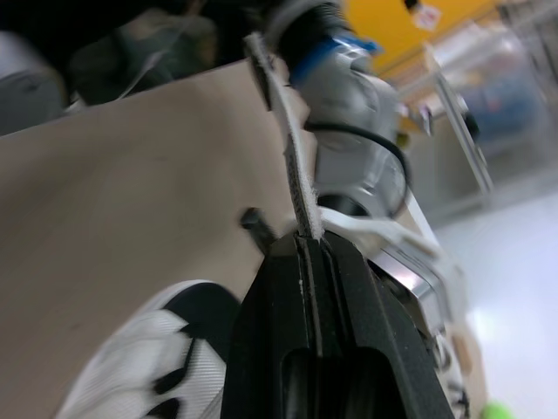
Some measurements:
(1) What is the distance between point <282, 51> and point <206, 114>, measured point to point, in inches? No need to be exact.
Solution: Approximately 3 inches.
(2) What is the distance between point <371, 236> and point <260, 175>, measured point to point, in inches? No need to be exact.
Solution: Approximately 5 inches.
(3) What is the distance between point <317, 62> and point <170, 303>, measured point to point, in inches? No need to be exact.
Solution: Approximately 7 inches.
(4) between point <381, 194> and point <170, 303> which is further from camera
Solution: It's point <381, 194>.
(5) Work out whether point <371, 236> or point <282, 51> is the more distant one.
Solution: Point <282, 51>, I'd say.
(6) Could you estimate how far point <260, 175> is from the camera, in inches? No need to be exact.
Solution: Looks like 12 inches.
